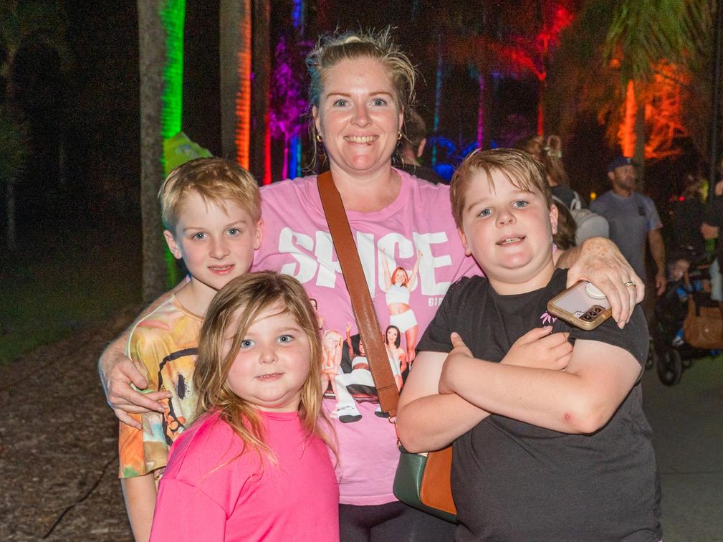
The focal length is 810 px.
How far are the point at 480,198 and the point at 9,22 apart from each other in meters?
19.9

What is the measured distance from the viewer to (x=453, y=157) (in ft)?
163

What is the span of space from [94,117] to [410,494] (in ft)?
105

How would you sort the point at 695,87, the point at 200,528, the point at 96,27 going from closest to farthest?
the point at 200,528 → the point at 695,87 → the point at 96,27

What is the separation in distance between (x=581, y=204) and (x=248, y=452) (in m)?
5.16

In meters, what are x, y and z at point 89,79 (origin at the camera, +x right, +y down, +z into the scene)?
(-9.80, -6.87, 29.32)

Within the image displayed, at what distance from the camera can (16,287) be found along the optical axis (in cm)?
1550

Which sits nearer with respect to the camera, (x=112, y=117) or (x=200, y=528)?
(x=200, y=528)

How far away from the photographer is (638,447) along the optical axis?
2.11 metres

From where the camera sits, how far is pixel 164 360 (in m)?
2.68

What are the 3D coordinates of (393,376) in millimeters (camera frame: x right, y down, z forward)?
(99, 331, 2568)

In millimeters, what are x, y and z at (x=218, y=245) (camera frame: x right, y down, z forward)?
(-477, -85, 2725)

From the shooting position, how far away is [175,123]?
10212 mm

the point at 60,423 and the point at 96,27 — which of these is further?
the point at 96,27

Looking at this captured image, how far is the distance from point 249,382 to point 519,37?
30.9 m

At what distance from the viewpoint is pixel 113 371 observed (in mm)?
2592

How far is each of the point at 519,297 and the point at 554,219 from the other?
0.31m

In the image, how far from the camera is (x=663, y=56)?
34.3 feet

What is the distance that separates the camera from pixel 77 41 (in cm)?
2686

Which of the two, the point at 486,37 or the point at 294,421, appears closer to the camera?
the point at 294,421

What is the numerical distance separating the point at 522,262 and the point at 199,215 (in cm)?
112

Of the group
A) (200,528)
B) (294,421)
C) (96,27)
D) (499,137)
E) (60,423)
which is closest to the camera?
(200,528)

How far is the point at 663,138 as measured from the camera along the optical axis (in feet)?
120
